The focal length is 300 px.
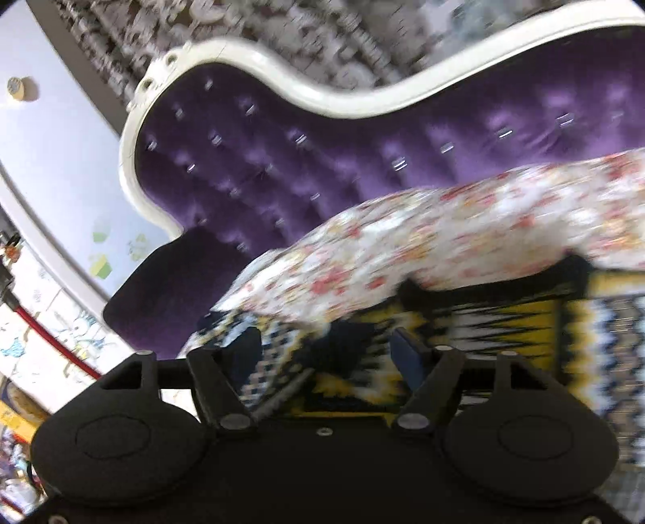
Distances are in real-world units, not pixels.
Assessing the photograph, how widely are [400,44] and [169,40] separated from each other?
21.15 inches

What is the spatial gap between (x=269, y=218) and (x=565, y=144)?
22.50 inches

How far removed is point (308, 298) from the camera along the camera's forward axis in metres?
0.385

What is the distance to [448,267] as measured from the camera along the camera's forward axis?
0.299 meters

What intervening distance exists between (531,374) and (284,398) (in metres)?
0.251

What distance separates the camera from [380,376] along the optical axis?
0.242 meters

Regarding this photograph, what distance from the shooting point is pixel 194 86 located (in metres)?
0.520

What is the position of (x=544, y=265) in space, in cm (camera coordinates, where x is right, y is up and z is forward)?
(19.7, 0.0, 22.0)

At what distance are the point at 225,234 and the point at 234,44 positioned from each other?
1.393 feet

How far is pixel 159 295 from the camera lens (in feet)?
1.905

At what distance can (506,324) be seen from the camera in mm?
199

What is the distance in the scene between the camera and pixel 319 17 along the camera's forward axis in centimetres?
37.4

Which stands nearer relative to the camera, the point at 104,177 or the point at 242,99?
the point at 242,99

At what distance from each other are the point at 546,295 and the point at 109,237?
92.0cm

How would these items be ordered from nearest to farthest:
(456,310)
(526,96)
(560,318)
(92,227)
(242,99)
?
(560,318)
(456,310)
(526,96)
(242,99)
(92,227)

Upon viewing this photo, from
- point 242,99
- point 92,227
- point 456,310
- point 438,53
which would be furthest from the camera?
point 92,227

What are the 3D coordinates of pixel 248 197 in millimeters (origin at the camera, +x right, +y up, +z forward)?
(-168, 145, 622)

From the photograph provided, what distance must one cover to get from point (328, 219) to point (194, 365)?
47.8cm

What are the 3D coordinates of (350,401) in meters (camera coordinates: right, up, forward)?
(0.021, -0.121, 0.246)

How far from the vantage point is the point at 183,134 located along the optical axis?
0.560m

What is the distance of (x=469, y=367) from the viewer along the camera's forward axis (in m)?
0.080

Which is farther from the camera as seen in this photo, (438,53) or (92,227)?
(92,227)

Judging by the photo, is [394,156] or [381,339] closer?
[381,339]
